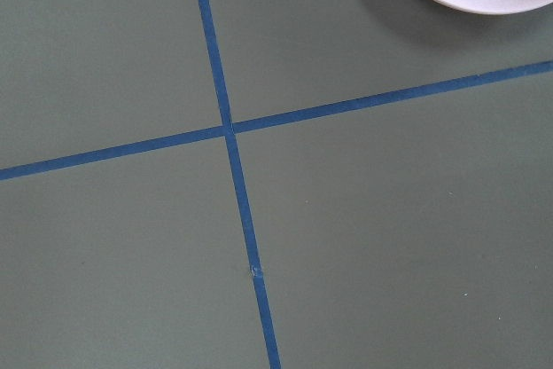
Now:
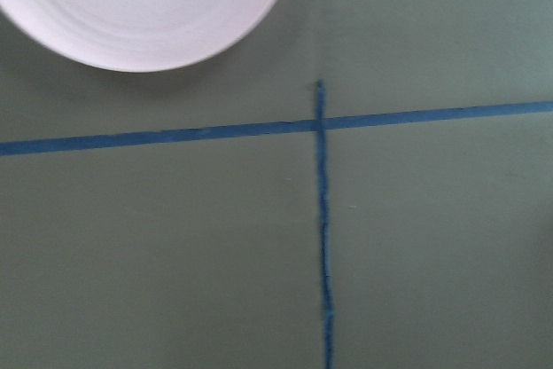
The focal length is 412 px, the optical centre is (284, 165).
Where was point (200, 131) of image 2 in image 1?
[551, 63]
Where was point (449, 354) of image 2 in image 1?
out of view
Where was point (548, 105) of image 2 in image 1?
out of view
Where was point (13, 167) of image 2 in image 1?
[405, 109]
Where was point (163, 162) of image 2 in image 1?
[522, 93]
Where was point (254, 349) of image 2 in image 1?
out of view
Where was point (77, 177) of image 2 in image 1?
[454, 113]
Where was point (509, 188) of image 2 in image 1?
out of view
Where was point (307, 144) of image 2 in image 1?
out of view
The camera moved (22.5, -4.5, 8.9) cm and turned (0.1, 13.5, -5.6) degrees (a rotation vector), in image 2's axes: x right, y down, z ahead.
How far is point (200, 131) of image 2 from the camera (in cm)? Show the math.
Match in image 1: (551, 63)
Lens distortion: small
With the camera's turn undone = (551, 63) rotated by (-0.1, -13.5, 5.6) degrees = (437, 94)
Disparity in x = 437 - 200 = 237 px
Pixels from centre = 437 - 284 = 153 px
Depth = (focal length · move right - pixels from centre · move ahead) / disparity = (412 · 22.5 - 153 · 8.9) / 237 = (9270 - 1361.7) / 237 = 7908.3 / 237 = 33.4 cm
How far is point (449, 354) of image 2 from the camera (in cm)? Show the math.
Match in image 1: out of view, so can't triangulate
Estimated depth ≈ 38.3 cm
